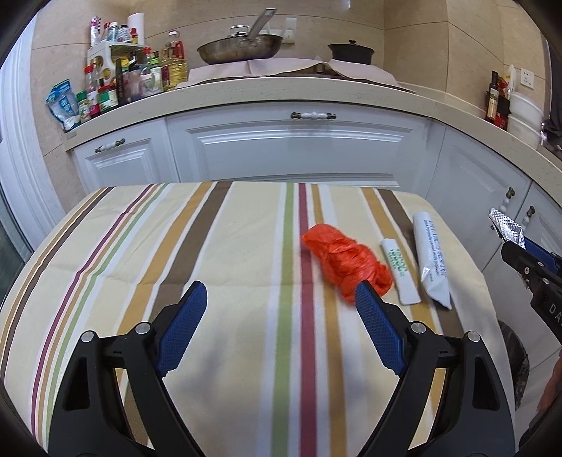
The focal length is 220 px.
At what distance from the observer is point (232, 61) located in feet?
1.796

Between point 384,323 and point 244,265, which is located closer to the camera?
point 384,323

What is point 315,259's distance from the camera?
231 mm

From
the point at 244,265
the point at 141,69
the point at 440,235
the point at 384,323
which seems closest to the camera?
the point at 384,323

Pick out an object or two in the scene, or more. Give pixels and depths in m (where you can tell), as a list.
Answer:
- crumpled orange plastic bag [346, 264]: 0.173 m
- dark round container [516, 355]
- striped tablecloth [140, 253]: 0.236 m
- larger white wrapper [432, 257]: 0.196 m

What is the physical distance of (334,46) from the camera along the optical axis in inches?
23.10

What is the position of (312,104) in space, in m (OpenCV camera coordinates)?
(0.079, -0.312, 0.485)

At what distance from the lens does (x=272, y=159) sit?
575mm

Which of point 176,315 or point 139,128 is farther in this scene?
point 139,128

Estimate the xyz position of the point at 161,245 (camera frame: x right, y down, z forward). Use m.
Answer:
(-0.154, 0.024, 0.248)

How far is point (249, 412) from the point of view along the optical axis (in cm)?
11.2

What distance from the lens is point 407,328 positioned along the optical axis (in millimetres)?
69

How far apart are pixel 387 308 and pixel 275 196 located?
0.268 meters

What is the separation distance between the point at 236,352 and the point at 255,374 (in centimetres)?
2.5

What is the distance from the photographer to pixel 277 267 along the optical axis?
222mm

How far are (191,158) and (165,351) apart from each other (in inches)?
22.90

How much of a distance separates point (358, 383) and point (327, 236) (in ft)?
0.446

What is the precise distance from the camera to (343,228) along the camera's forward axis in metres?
0.270
